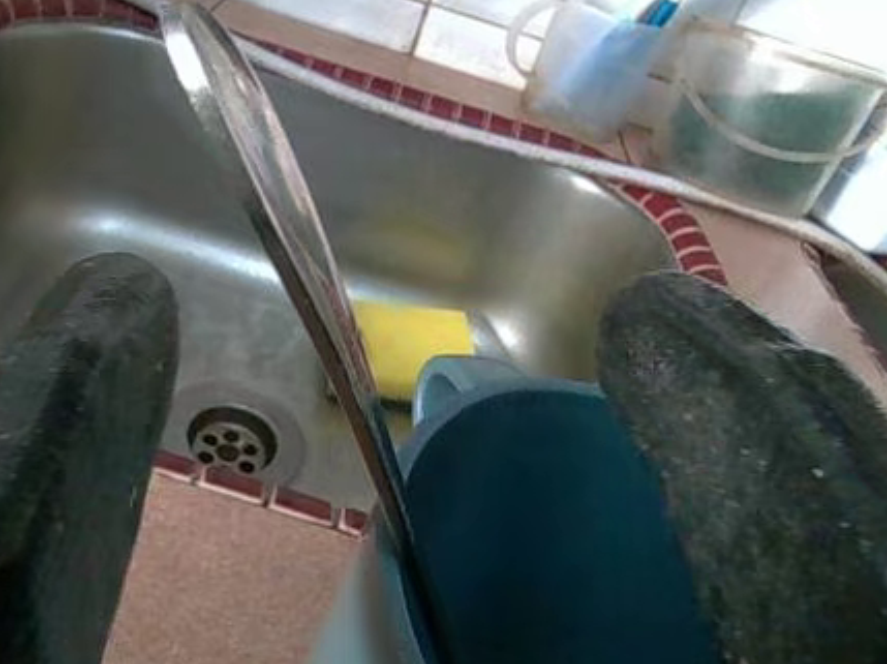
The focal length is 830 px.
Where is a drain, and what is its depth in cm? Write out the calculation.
Pixel: (230, 437)
Edge pixels: (188, 426), (277, 447)
Span in the image = √((277 − 188)² + (447 − 426)²) = 91 px
True span ≈ 5.1 cm
Distance = focal length × true span / span in the image = 830 × 5.1 / 91 = 46.5 cm
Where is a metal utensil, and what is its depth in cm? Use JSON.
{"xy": [189, 36], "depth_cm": 6.6}
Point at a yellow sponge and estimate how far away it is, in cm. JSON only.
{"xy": [400, 334], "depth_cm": 52.8}
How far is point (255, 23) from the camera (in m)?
0.546
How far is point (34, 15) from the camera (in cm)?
47.8
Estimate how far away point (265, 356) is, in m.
0.518
